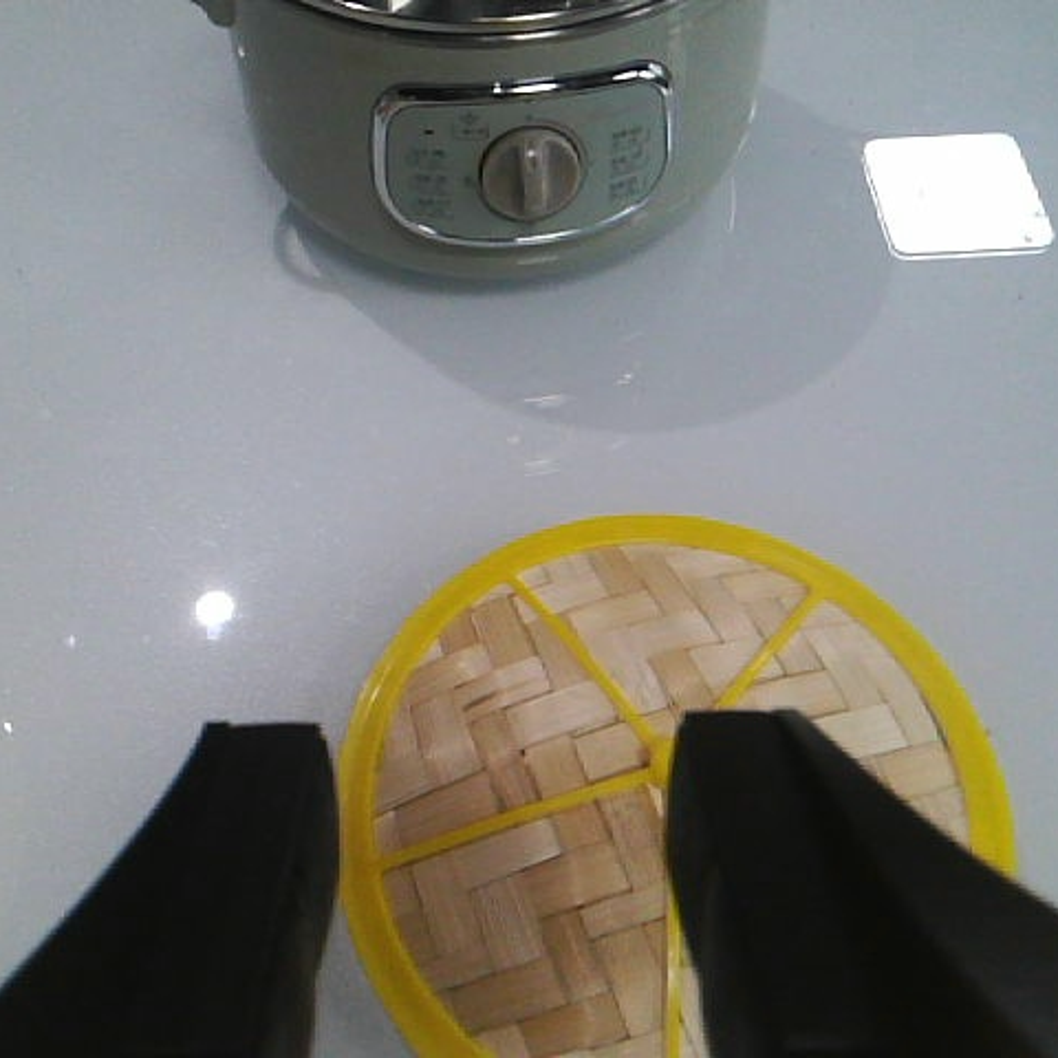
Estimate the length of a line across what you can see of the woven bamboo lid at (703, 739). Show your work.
Physical size ~ 22.3 cm
Edges: (362, 952), (901, 617)
Size in the image = sqrt((901 - 362)**2 + (952 - 617)**2) = 635 px
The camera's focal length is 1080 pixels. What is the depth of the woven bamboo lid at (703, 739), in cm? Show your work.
Depth = focal length * physical size / size in the image = 1080 * 22.3 / 635 = 37.9 cm
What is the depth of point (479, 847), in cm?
34.7
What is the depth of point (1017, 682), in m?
0.404
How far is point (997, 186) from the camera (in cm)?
54.5
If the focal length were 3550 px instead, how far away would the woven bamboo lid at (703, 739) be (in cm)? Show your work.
Depth = focal length * physical size / size in the image = 3550 * 22.3 / 635 = 124.7 cm
